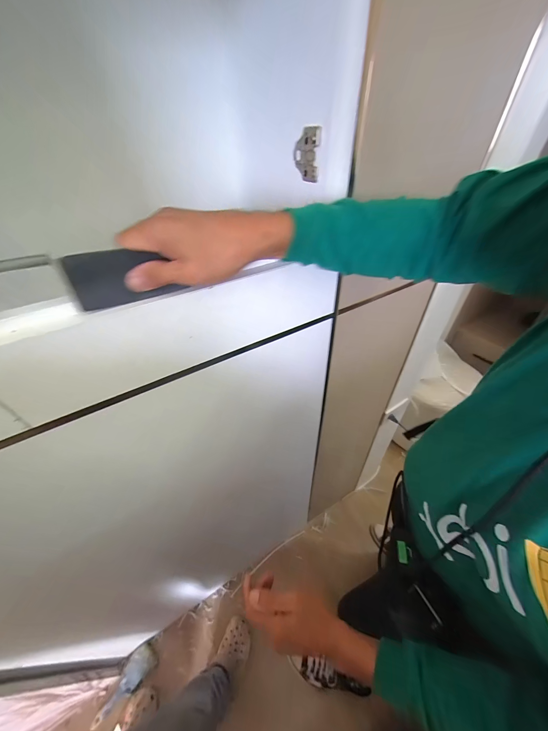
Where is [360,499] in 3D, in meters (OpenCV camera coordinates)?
(0.448, 0.694, 1.288)

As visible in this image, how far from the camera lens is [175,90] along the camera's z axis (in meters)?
0.415

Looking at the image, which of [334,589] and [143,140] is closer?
[143,140]

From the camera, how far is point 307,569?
1.100 meters

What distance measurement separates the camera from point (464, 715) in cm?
27.3

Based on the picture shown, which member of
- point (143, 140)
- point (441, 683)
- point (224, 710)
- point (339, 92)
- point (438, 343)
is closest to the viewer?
point (339, 92)

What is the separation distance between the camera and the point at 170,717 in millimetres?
645

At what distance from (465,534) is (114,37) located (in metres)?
0.798

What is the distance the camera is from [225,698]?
80.8 centimetres

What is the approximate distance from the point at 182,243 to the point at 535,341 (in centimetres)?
34.1

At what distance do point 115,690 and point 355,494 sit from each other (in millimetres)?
1195

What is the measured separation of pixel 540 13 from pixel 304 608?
0.883 meters

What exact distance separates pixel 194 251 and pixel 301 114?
261 mm

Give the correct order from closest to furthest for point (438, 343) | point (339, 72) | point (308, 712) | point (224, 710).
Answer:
1. point (339, 72)
2. point (224, 710)
3. point (308, 712)
4. point (438, 343)

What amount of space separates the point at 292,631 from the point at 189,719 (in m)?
0.705

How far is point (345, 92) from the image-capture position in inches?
10.50

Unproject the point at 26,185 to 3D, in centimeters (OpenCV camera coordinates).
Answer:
(-52.7, -38.4, 53.2)

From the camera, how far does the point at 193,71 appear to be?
1.235 feet

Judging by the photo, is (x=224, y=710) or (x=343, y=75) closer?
(x=343, y=75)

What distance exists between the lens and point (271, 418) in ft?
2.804

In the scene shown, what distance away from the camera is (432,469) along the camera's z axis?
0.335m

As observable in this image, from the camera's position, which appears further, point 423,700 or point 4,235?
point 4,235

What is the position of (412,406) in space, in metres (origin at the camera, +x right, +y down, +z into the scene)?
(0.649, 0.191, 1.172)
